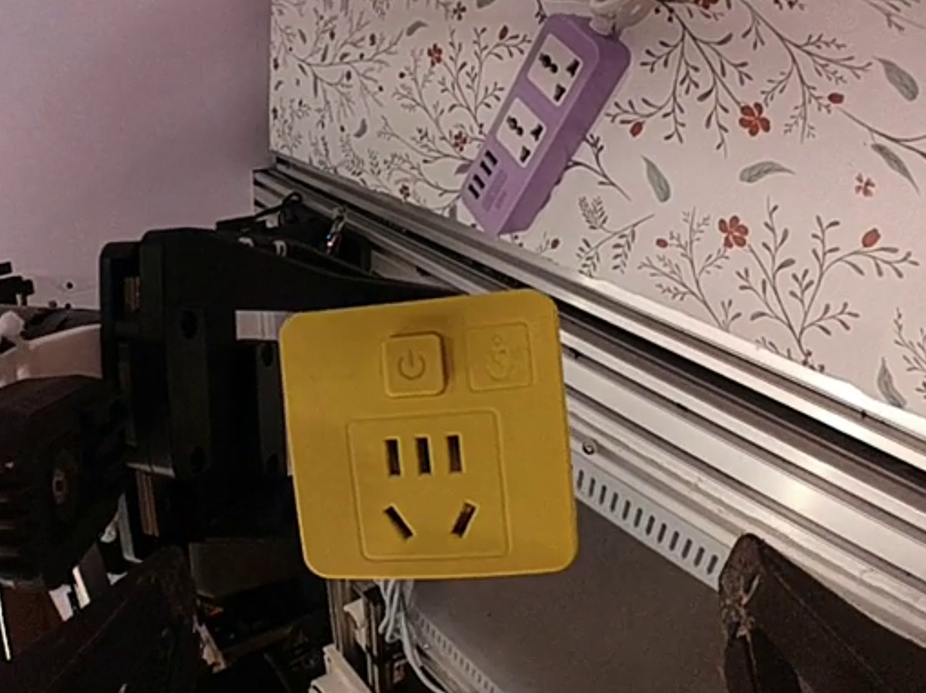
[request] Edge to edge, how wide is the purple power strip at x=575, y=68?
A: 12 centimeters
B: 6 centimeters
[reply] B
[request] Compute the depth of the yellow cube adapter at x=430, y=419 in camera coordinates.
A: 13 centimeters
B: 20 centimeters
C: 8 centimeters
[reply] A
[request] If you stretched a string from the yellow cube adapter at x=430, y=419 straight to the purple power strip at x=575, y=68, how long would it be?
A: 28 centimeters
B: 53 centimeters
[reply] A
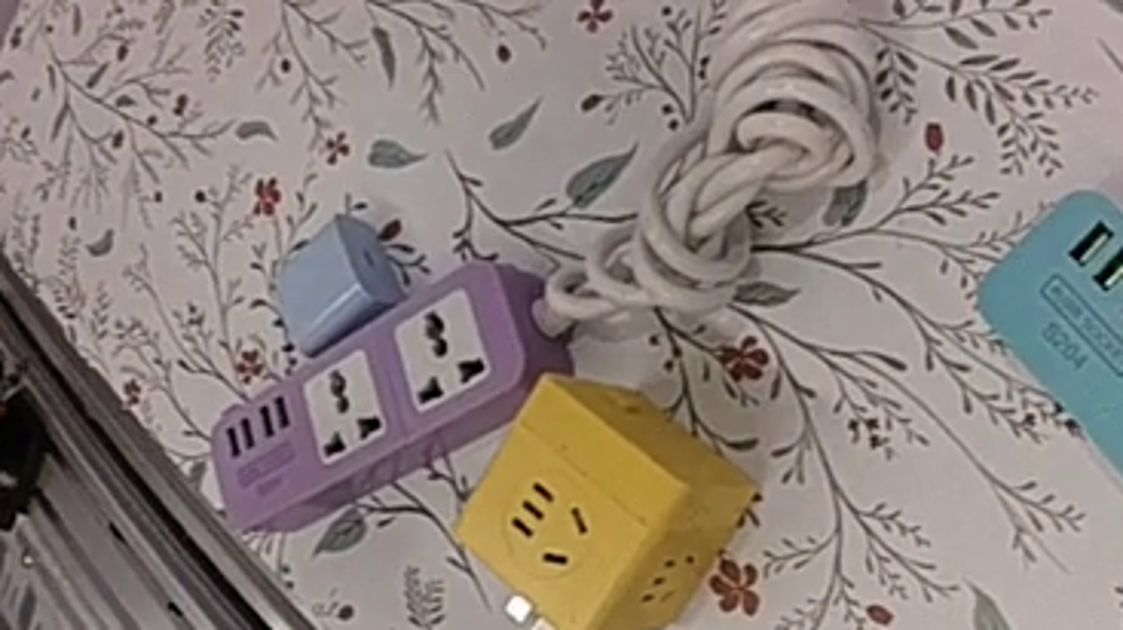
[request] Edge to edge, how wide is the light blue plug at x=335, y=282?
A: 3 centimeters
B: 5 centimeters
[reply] B
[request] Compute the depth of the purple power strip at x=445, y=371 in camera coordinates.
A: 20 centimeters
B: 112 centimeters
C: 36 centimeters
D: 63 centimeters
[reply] C
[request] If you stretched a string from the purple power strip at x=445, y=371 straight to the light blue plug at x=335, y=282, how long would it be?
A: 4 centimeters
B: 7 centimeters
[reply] B
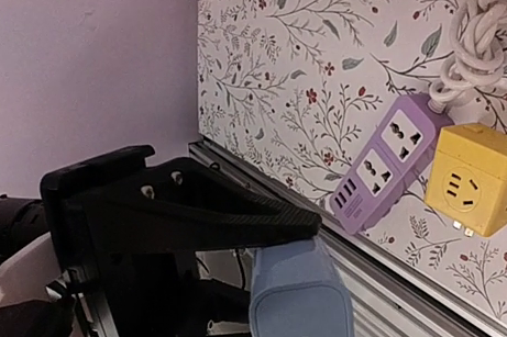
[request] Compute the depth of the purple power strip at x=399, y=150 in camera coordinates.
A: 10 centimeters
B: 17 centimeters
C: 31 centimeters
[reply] C
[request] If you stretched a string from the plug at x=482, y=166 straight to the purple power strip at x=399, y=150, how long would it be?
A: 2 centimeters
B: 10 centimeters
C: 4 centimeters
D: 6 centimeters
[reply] B
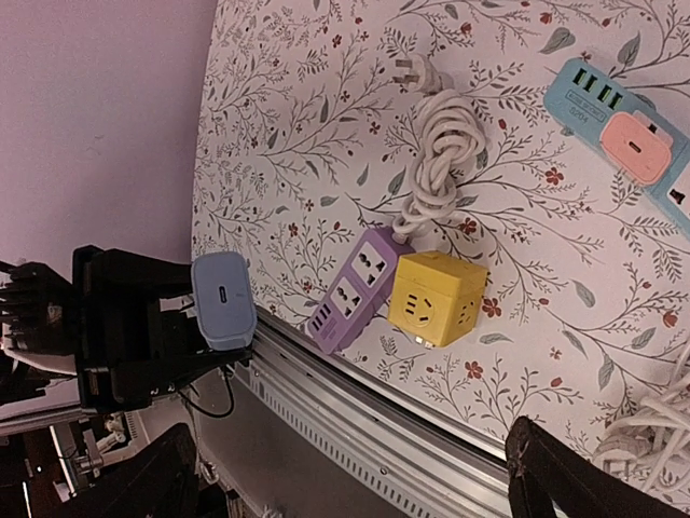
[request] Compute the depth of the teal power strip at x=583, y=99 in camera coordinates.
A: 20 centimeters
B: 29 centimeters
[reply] A
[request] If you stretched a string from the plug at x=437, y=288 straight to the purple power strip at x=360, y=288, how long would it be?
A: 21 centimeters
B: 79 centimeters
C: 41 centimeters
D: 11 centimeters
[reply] D
